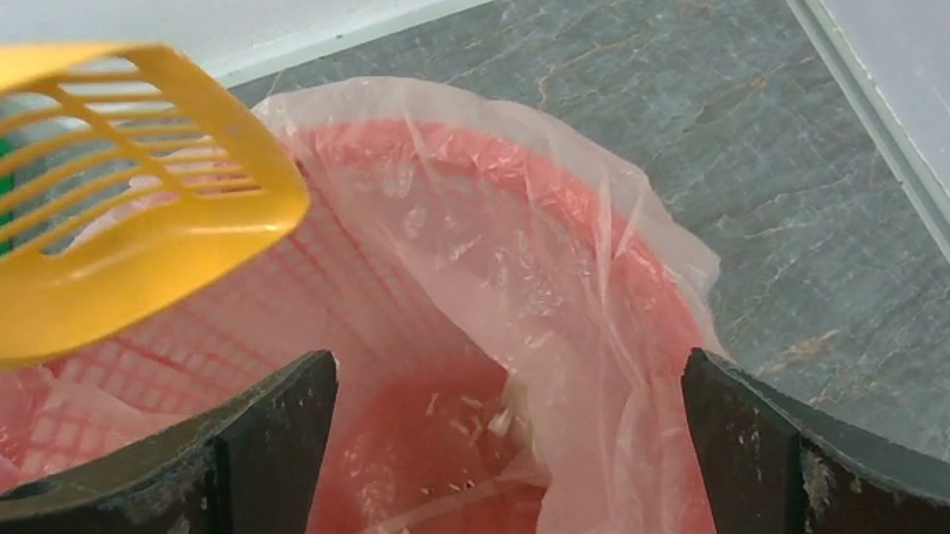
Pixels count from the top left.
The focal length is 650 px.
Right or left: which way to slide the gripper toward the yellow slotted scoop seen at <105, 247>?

Left

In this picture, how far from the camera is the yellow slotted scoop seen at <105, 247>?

19.3 cm

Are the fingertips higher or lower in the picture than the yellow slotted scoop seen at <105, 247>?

Lower

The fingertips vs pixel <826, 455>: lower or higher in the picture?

Higher

